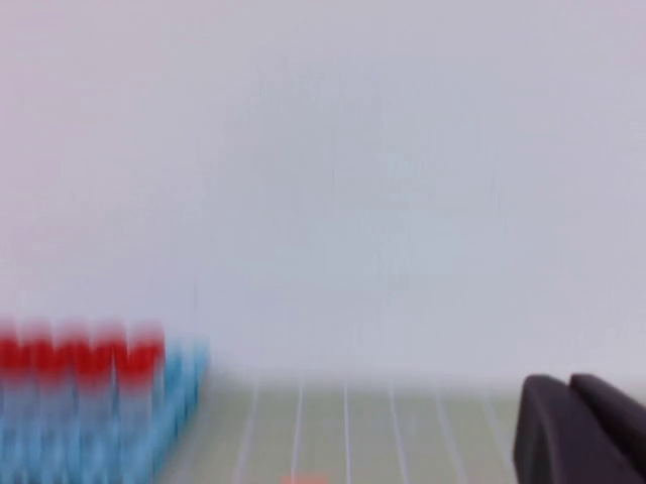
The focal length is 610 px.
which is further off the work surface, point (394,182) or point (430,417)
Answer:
Point (394,182).
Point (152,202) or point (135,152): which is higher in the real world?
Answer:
Point (135,152).
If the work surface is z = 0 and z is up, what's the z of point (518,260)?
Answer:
~11.3 cm.
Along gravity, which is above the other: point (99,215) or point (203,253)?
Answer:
Point (99,215).
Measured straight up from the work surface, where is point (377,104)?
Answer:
~27.4 cm.
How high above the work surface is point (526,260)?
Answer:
~11.3 cm.
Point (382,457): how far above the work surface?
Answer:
~0.0 cm.
